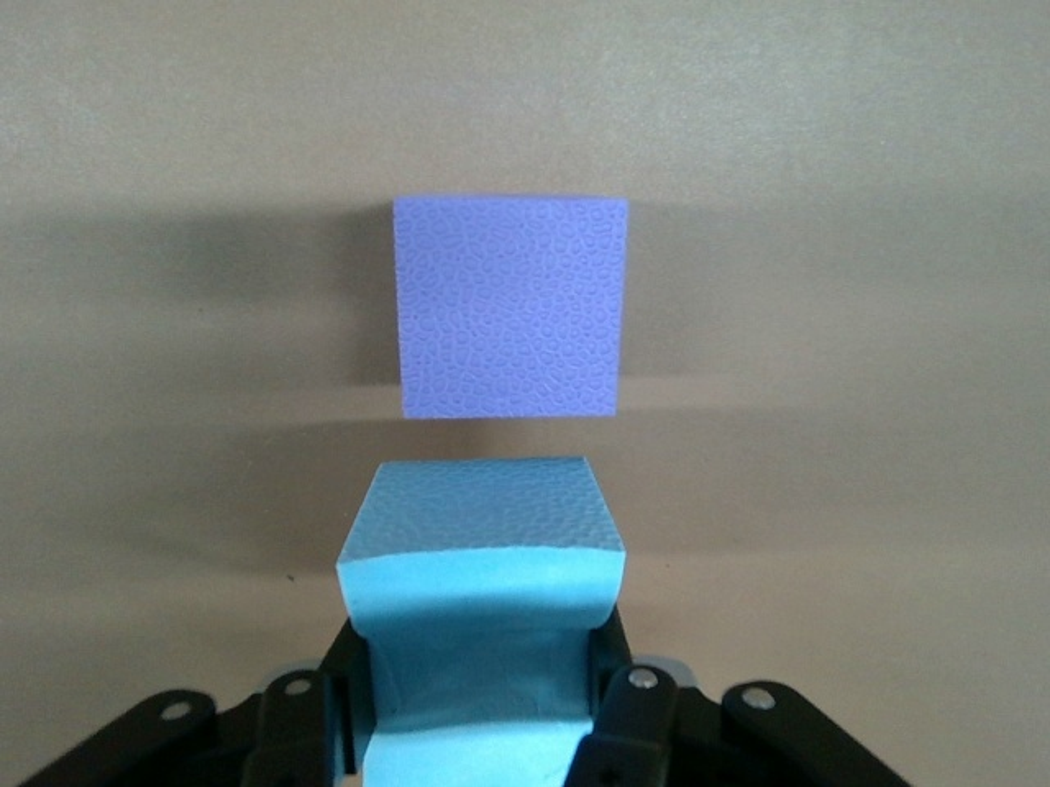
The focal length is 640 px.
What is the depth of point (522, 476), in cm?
16.3
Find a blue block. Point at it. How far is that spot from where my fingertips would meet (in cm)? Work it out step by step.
Where the fingertips would meet: pixel (487, 627), depth ≈ 16.4 cm
Blue block: pixel (509, 279), depth ≈ 15.8 cm
Forward = object depth − fingertip depth = 15.8 − 16.4 = -0.6 cm
Right of the fingertips ≈ 0.6 cm
Down from the fingertips ≈ -8.9 cm
Total distance = √(forward² + right² + down²) = √((-0.6)² + 0.6² + (-8.9)²) = 8.9 cm
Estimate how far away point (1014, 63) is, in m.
0.208
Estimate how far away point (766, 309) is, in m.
0.231
